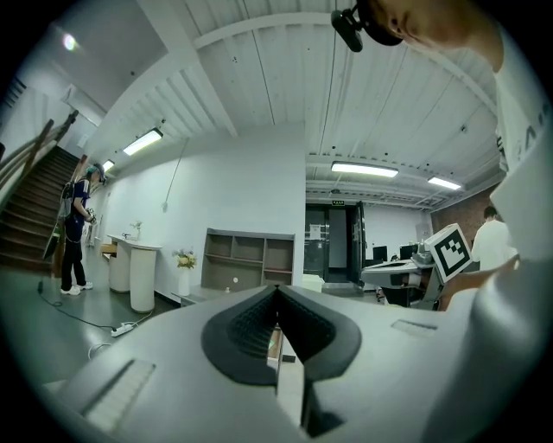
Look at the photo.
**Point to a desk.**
[194, 298]

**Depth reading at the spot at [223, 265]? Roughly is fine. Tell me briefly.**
I'd say 4 feet.

